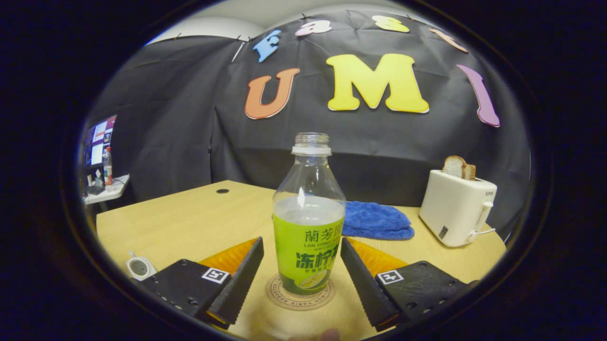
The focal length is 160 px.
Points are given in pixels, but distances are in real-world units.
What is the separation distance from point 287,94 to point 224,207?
0.580 meters

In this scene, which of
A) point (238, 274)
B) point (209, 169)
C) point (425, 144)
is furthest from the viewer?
point (209, 169)

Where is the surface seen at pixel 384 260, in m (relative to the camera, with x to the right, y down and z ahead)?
(0.061, 0.074, 0.086)

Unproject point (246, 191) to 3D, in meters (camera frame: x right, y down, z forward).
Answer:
(-0.253, 0.081, 0.625)

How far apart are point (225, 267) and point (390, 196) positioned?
0.499 meters

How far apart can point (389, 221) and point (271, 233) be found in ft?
0.890

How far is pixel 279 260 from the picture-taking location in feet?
0.401

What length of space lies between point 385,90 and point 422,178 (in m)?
0.353

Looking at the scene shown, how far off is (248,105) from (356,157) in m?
0.647

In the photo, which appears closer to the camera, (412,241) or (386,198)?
(412,241)

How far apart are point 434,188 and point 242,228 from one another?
19.57 inches

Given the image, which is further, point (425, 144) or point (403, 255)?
point (425, 144)

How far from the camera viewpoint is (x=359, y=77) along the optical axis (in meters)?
0.428

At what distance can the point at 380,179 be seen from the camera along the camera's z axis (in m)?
0.447

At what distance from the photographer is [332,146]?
0.506 meters

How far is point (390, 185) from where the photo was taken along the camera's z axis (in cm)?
43.5

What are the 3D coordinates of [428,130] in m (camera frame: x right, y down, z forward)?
(0.381, -0.157, 0.334)

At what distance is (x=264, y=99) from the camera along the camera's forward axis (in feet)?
2.150

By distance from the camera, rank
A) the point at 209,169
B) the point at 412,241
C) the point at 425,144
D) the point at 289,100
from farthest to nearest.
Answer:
the point at 209,169 → the point at 289,100 → the point at 425,144 → the point at 412,241

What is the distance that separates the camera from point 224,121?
82.3cm

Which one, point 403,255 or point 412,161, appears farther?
point 412,161

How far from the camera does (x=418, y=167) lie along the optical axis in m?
0.373

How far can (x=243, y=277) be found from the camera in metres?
0.074
